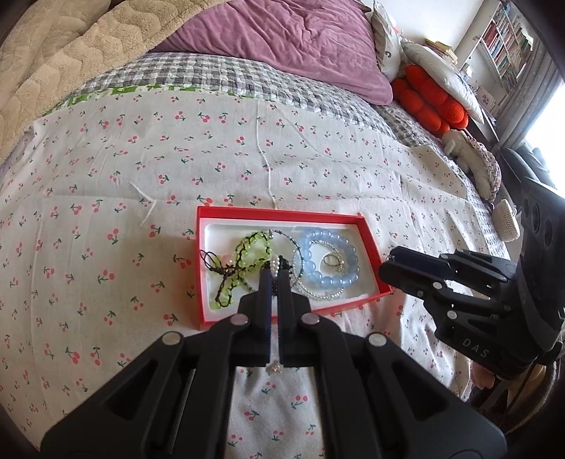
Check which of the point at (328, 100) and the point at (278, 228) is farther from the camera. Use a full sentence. In this photo, of the point at (328, 100) and the point at (278, 228), the more distant one is the point at (328, 100).
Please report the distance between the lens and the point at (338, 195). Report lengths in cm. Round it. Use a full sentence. Seen from the camera, the point at (338, 195) lies at a depth of 30cm.
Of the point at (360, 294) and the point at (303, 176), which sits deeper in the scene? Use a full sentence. Of the point at (360, 294) and the point at (303, 176), the one with the larger depth is the point at (303, 176).
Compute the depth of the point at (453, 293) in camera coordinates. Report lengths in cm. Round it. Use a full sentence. From where the picture was taken, the point at (453, 293) is about 10cm away.
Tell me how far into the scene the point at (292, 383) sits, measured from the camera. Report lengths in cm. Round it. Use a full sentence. The point at (292, 383) lies at roughly 16cm from the camera.
